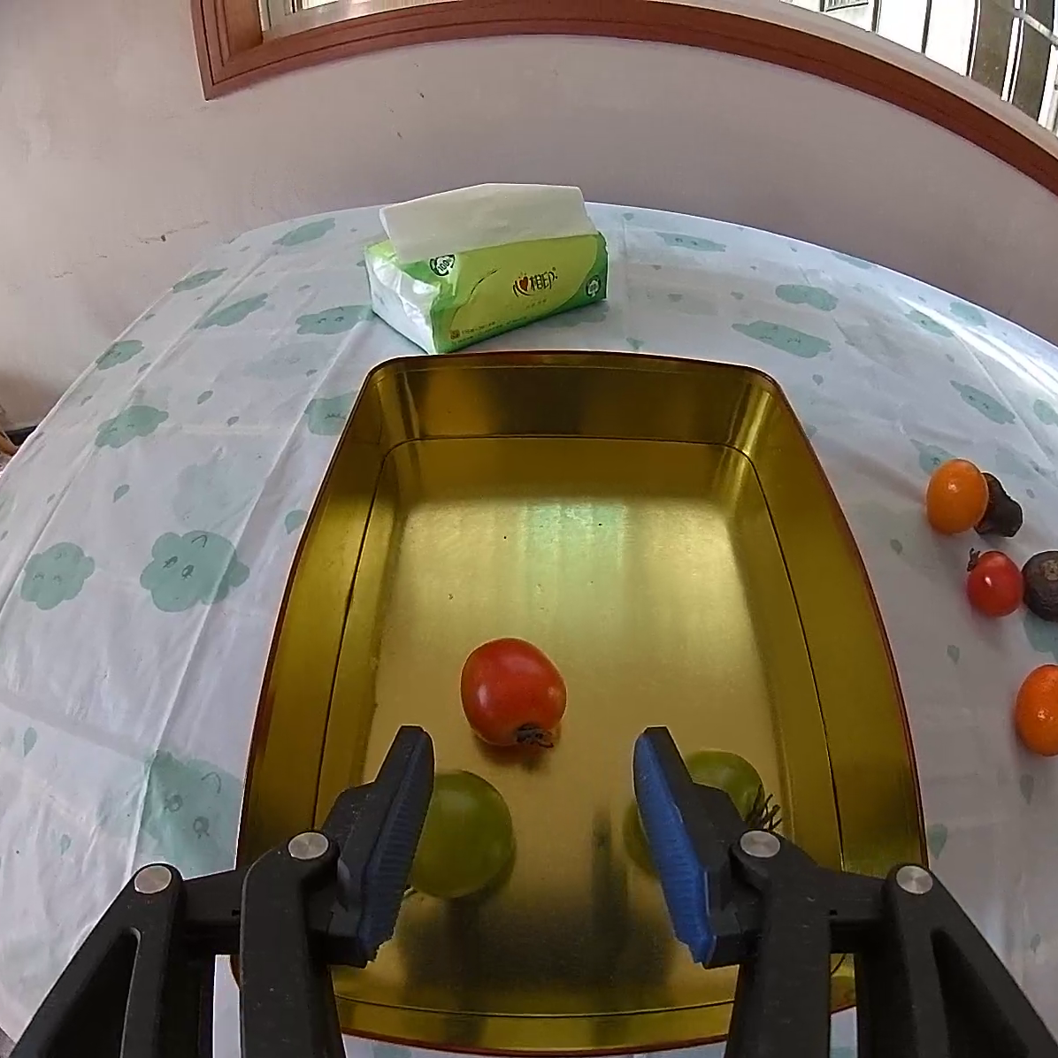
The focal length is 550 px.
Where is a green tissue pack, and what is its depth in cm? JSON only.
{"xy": [489, 271], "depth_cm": 26.6}
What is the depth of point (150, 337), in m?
0.351
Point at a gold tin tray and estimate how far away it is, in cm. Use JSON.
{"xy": [847, 566], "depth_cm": 15.7}
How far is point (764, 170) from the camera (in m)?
0.528
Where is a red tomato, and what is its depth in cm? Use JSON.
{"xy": [513, 690], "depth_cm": 15.6}
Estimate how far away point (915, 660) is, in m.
0.187
